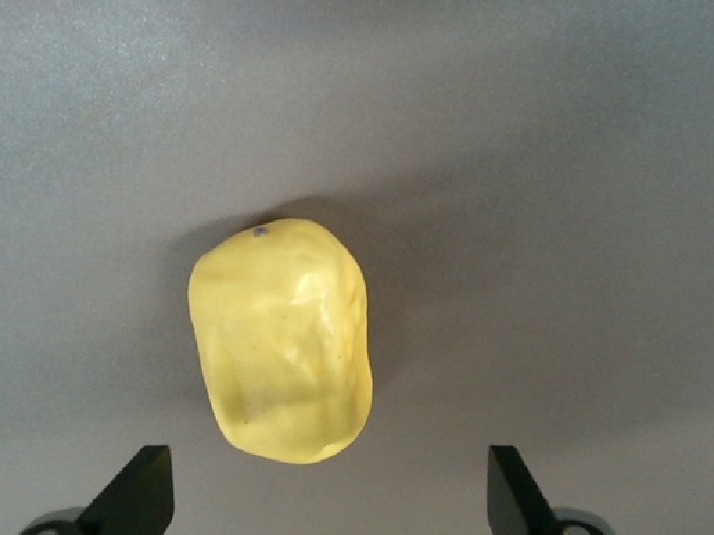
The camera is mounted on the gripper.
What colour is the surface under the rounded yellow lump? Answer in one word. Grey
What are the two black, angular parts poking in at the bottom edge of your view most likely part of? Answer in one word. Gripper
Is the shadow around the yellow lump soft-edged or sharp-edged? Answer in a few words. Soft-edged
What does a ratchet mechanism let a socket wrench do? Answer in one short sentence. It lets the wrench turn a fastener one way while the handle swings back freely.
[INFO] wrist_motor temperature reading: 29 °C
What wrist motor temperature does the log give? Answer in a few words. 29 °C
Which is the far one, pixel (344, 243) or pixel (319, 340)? Pixel (344, 243).
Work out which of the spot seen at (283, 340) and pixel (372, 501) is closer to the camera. The spot seen at (283, 340).
